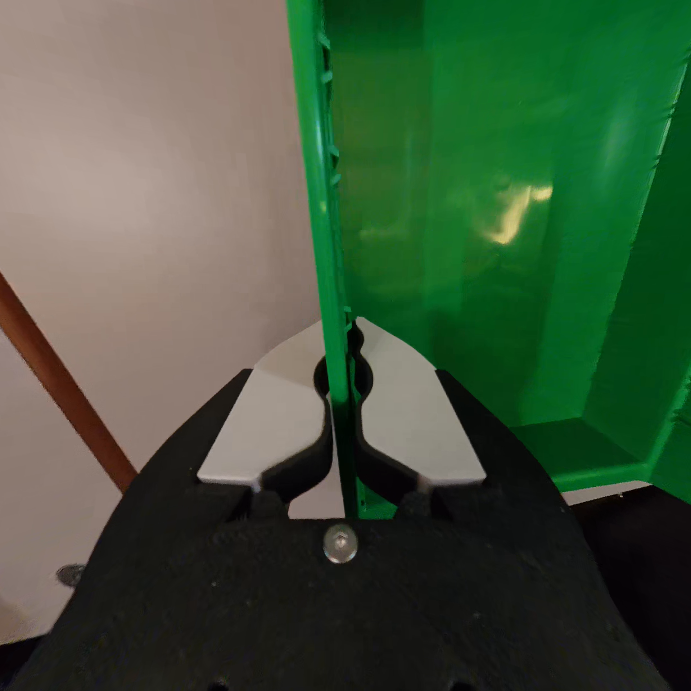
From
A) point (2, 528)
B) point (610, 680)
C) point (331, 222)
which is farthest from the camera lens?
point (2, 528)

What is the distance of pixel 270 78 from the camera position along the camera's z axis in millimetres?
133

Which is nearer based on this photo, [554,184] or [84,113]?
[84,113]

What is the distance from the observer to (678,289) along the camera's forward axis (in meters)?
0.162

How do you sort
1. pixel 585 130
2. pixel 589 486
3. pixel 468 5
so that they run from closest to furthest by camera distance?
1. pixel 468 5
2. pixel 585 130
3. pixel 589 486

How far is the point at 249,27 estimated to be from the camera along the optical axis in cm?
12.5

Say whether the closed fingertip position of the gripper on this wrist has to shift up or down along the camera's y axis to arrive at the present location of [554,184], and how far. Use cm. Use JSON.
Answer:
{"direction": "up", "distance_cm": 8.0}

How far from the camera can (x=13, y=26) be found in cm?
11.8

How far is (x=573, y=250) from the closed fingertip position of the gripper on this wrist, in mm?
153

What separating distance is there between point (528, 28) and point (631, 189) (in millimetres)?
104

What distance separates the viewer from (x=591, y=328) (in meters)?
0.199

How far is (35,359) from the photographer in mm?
176

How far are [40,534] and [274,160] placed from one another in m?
0.324

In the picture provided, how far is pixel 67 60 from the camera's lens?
123 millimetres

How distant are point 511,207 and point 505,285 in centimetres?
4.5

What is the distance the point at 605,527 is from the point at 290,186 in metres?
0.554

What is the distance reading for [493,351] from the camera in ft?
0.649

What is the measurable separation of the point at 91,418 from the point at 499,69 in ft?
1.020

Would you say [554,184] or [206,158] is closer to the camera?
[206,158]

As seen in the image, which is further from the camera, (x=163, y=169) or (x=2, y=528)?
(x=2, y=528)

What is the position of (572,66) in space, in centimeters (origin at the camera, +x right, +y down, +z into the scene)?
(11.1, -13.6, 14.1)

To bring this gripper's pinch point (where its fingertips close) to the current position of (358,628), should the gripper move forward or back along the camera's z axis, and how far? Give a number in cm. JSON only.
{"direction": "back", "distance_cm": 10.3}

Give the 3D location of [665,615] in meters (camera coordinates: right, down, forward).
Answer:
(0.362, 0.306, 0.328)

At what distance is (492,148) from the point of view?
0.151 meters

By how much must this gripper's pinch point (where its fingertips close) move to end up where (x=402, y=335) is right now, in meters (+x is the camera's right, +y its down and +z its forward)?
(0.037, 0.004, 0.040)

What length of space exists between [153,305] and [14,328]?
83mm

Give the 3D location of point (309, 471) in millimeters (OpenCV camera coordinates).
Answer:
(-9, 31, 71)
